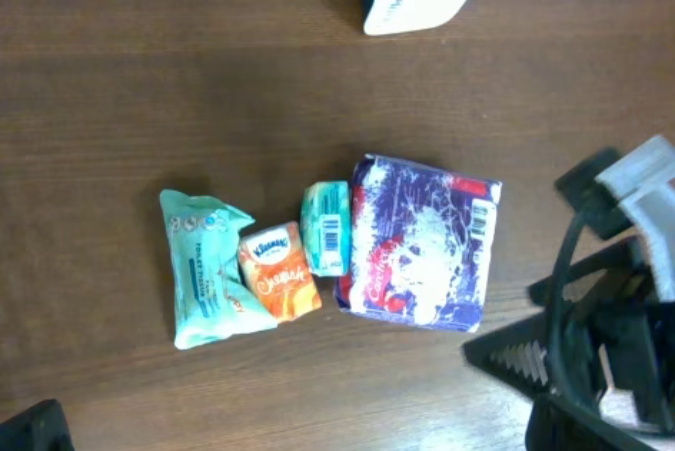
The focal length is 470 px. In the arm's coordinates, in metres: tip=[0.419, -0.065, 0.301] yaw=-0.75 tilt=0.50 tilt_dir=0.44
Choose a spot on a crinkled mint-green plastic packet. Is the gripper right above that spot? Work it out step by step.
Crinkled mint-green plastic packet: pixel (219, 309)
Where the gripper would land: (230, 303)
Error right in the image ≈ -0.008 m
Error up in the image ≈ -0.005 m
Image right, in the arm's axes = (cos(yaw), sin(yaw)) = (cos(-0.75), sin(-0.75)) = (0.732, -0.682)
Image up, in the arm's axes = (-sin(yaw), cos(yaw)) = (0.682, 0.732)
Move = error right × image right + error up × image up = -0.008 × (0.732, -0.682) + (-0.005) × (0.682, 0.732) = (-0.009, 0.002) m
Target = tip + move = (0.419, -0.065) + (-0.009, 0.002) = (0.410, -0.063) m
Length of the move = √((-0.009)² + 0.002²) = 0.009 m
Lined up (within 0.02 m)? 0.009 < 0.02, so yes
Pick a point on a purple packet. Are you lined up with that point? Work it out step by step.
Purple packet: pixel (412, 284)
Where the gripper would land: (230, 303)
Error right in the image ≈ 0.143 m
Error up in the image ≈ 0.015 m
Image right, in the arm's axes = (cos(yaw), sin(yaw)) = (cos(-0.75), sin(-0.75)) = (0.732, -0.682)
Image up, in the arm's axes = (-sin(yaw), cos(yaw)) = (0.682, 0.732)
Move = error right × image right + error up × image up = 0.143 × (0.732, -0.682) + 0.015 × (0.682, 0.732) = (0.115, -0.087) m
Target = tip + move = (0.419, -0.065) + (0.115, -0.087) = (0.534, -0.152) m
Length of the move = √(0.115² + (-0.087)²) = 0.144 m
Lined up (within 0.02 m)? 0.144 ≥ 0.02, so no
